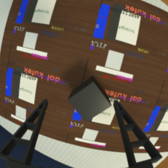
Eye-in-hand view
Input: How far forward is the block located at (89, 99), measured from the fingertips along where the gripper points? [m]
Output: 0.066 m
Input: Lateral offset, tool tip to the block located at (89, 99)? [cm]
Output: right 1.5 cm
